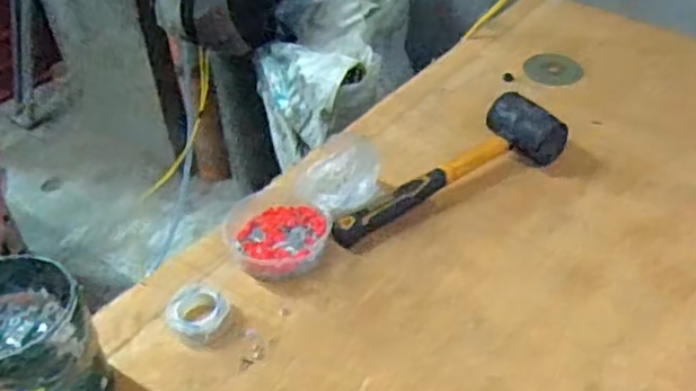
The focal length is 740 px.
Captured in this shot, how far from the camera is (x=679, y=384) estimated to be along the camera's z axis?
0.66 metres

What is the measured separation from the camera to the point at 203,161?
185.7 cm

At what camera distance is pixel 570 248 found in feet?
2.65

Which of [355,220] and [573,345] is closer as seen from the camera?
[573,345]

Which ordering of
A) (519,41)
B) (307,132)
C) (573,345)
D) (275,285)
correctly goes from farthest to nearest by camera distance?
(307,132), (519,41), (275,285), (573,345)

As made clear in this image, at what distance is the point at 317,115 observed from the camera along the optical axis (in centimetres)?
124.3

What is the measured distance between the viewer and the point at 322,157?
2.978ft

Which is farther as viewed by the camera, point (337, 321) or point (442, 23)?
point (442, 23)

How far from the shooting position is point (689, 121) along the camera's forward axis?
0.98 metres

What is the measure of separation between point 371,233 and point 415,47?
0.69 meters

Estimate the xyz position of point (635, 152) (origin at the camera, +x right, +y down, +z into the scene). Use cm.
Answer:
(36.6, -5.5, 91.5)

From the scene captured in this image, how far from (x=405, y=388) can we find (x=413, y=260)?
165mm

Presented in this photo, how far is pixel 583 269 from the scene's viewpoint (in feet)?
2.55

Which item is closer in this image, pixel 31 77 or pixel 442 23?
pixel 442 23

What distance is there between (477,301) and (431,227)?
113 mm

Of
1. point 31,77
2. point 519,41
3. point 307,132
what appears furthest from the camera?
point 31,77

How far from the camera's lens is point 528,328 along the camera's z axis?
737 millimetres

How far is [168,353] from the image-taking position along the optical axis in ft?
2.38

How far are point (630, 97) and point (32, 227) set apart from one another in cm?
163.9

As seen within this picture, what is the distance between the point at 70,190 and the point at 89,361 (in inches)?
64.62

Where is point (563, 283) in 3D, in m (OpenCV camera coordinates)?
(0.229, 0.094, 0.772)

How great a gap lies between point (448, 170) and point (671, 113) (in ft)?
1.20

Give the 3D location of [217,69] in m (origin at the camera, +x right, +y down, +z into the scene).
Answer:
(-0.279, -0.271, 1.628)
